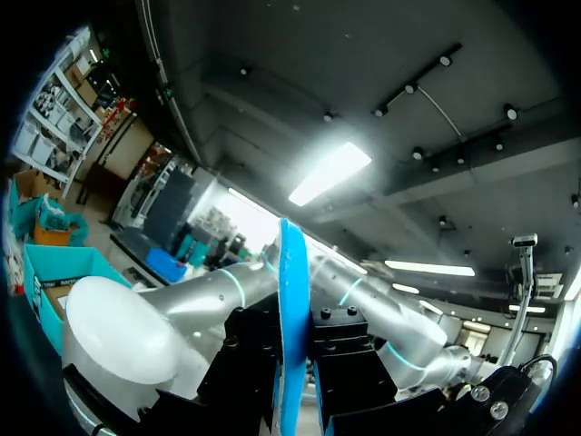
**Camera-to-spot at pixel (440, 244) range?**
About 2.81 metres.

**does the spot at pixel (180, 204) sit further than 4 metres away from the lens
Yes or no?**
No.

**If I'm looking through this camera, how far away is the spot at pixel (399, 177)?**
About 2.37 metres.

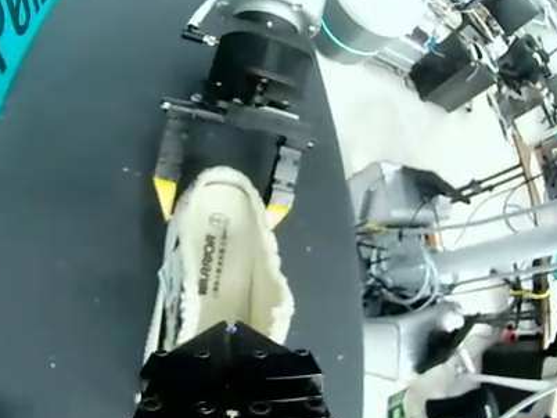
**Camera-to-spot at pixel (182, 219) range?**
About 0.22 metres.

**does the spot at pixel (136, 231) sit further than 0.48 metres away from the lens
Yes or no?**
No.

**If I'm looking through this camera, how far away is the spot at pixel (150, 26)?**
About 0.31 metres.

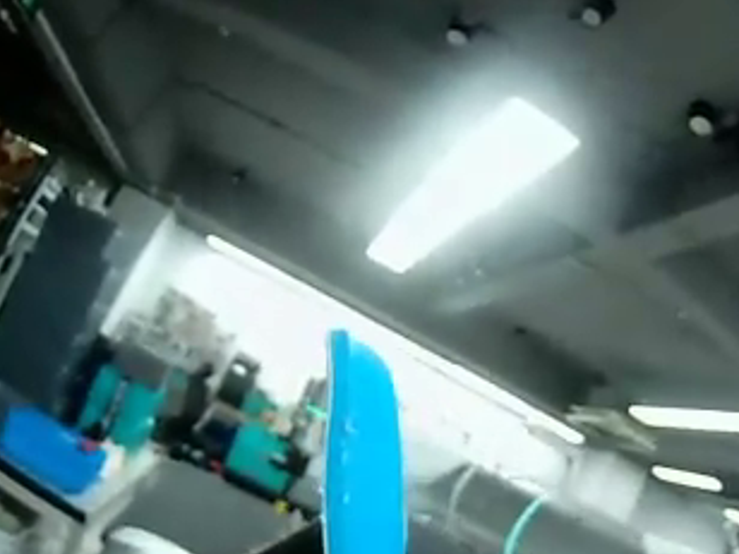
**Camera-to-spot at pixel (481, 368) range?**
About 4.59 metres.

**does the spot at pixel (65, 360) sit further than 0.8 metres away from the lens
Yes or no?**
Yes.

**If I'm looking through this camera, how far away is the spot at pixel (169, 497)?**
About 1.68 metres.

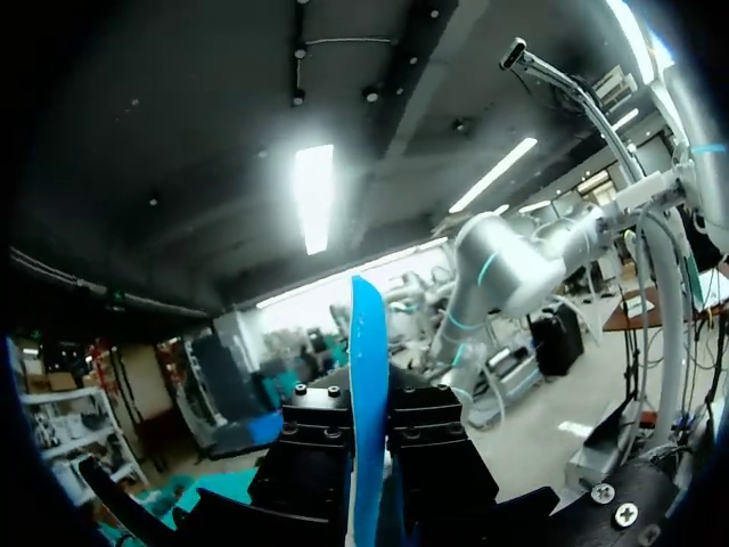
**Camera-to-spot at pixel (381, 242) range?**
About 5.02 metres.

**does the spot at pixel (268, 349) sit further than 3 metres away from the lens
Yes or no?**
Yes.

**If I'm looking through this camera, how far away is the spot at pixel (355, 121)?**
About 2.17 metres.

